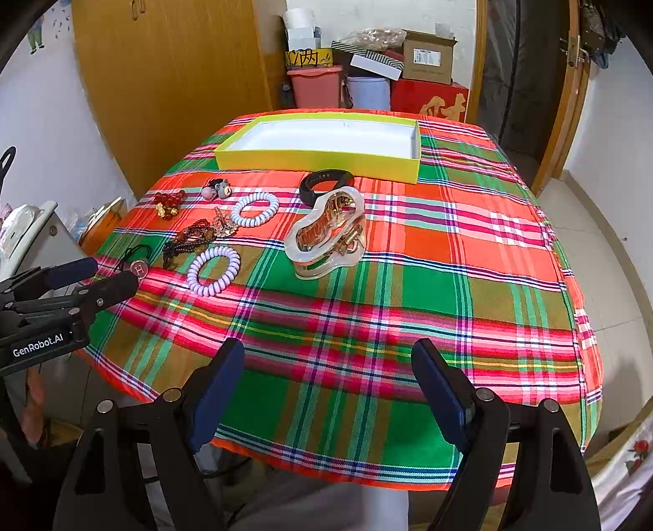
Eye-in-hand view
Is the surface at (524, 141) or the surface at (123, 311) the nearer one? -> surface at (123, 311)
Is the surface at (212, 125) or the surface at (200, 243) the nearer one? -> surface at (200, 243)
Is the surface at (427, 356) or the surface at (354, 445) the nearer one? -> surface at (427, 356)
Along the viewing direction, how far away is the surface at (277, 372)? Answer in centimeters. Leave out the unit. -> 16
